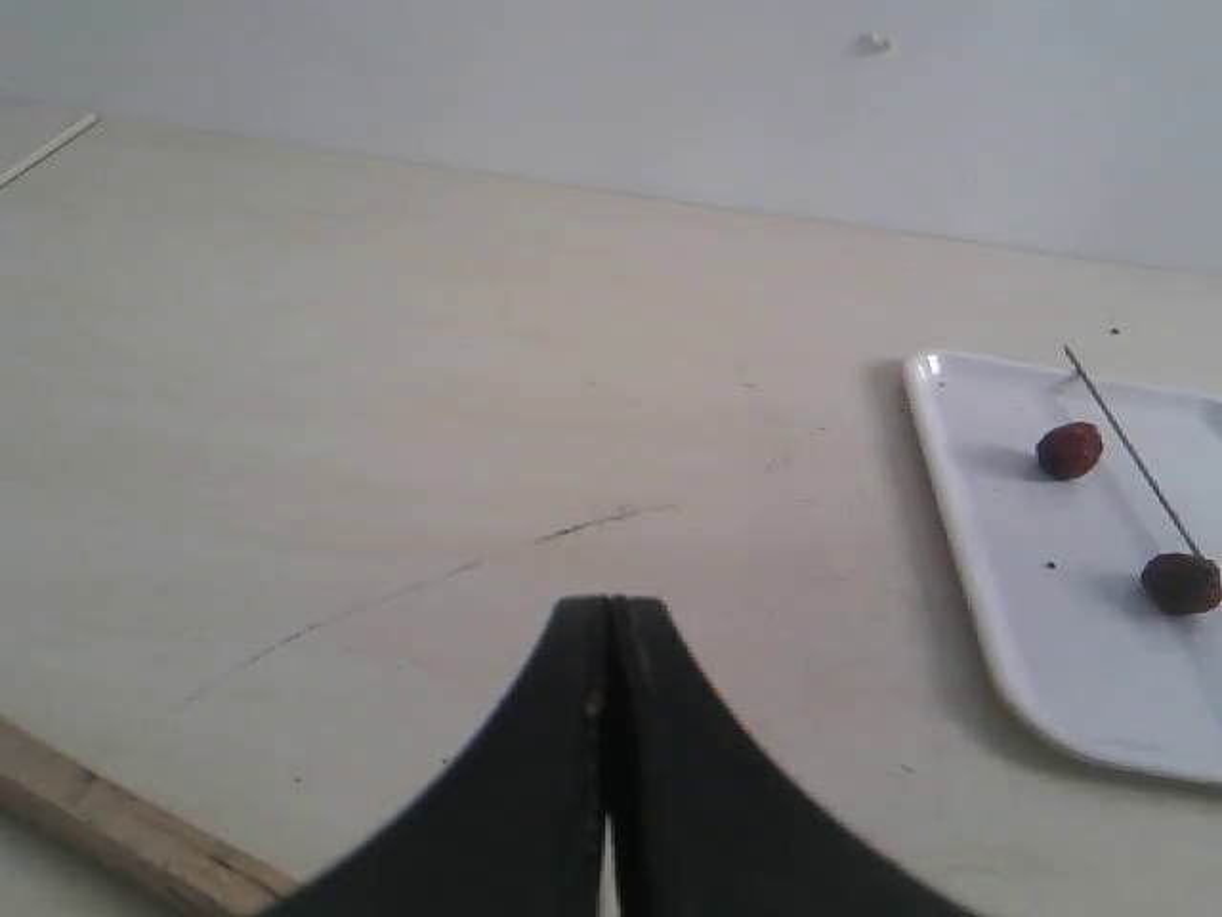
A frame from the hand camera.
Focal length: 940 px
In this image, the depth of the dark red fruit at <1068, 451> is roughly 44.6cm.
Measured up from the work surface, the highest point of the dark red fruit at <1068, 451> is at 2.7cm.
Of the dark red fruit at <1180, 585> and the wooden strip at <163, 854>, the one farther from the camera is the dark red fruit.
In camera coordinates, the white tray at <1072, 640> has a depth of 37.2cm.
